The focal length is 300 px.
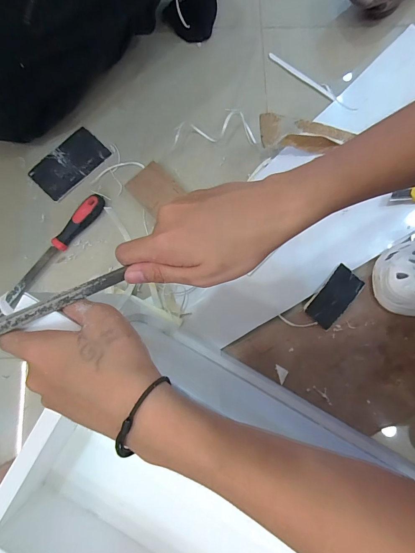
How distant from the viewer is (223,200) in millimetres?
222

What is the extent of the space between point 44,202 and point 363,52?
2.173 ft

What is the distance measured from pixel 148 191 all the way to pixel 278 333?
309 mm

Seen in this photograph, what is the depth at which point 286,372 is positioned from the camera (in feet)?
1.512

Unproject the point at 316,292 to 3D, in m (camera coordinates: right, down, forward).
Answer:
(0.170, 0.025, 0.476)

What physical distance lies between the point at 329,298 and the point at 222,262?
31.6cm

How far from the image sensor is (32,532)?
1.124ft

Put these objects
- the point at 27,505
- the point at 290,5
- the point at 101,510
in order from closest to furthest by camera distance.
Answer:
1. the point at 27,505
2. the point at 101,510
3. the point at 290,5

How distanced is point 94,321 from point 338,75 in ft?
2.225

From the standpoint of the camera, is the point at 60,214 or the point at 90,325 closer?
the point at 90,325

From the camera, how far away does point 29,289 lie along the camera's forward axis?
0.475 metres

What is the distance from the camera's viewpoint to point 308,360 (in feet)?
1.529

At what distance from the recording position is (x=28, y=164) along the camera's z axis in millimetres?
523

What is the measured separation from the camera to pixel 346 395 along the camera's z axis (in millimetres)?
457

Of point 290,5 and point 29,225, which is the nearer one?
point 29,225

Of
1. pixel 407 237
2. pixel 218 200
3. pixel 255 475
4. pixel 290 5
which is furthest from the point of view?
pixel 290 5

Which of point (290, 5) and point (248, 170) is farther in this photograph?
point (290, 5)

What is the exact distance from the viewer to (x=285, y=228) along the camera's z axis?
21.5 cm

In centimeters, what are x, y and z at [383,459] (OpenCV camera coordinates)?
(22.9, 23.8, 39.5)

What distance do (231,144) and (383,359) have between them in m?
0.430

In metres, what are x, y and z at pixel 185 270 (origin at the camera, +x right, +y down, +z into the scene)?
(-0.017, -0.004, 0.224)

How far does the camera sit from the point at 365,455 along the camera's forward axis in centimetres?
38.8

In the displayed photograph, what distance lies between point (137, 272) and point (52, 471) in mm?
364
